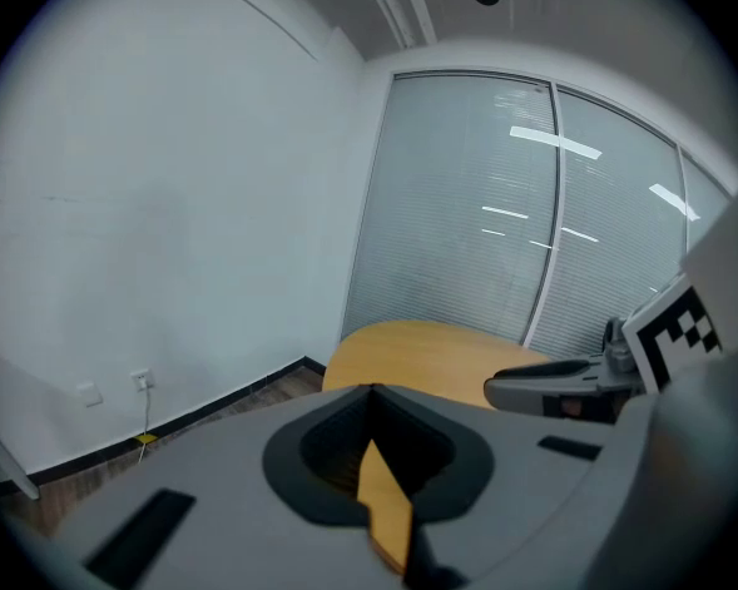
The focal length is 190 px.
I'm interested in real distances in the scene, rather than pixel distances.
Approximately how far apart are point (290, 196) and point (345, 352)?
858 mm

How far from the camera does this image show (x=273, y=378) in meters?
1.138

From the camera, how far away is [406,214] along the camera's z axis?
3.216 ft

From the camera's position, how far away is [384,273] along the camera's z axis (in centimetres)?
107.4

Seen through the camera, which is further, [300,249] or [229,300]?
[300,249]

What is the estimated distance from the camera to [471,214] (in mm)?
843

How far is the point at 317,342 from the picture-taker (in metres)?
1.310

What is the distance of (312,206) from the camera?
1027 millimetres

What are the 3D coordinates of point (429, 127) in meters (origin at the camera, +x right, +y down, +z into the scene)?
(0.345, -0.965, 0.845)

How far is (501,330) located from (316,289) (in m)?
1.128

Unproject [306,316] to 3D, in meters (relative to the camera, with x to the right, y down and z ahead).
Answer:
(-0.436, 0.149, 1.274)

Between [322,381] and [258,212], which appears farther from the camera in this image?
[322,381]

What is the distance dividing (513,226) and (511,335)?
0.545m

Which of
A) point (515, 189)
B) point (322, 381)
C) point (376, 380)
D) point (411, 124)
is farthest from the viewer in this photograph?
point (322, 381)

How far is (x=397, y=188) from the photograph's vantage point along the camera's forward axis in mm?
978

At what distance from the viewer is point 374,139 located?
0.965 metres

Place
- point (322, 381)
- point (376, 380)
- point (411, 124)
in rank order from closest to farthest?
point (376, 380)
point (411, 124)
point (322, 381)

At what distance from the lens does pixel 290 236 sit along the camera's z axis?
37.77 inches

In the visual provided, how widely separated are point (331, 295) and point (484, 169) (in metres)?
1.138

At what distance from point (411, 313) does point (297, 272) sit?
0.710 meters

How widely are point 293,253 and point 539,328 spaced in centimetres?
136.5

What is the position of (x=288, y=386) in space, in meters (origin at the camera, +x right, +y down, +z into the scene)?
(-0.544, 0.623, 1.155)

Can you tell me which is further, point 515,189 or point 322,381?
point 322,381
